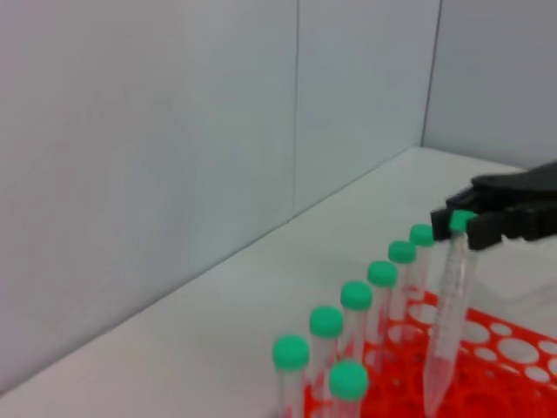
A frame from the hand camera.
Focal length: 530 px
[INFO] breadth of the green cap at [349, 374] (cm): 2.0
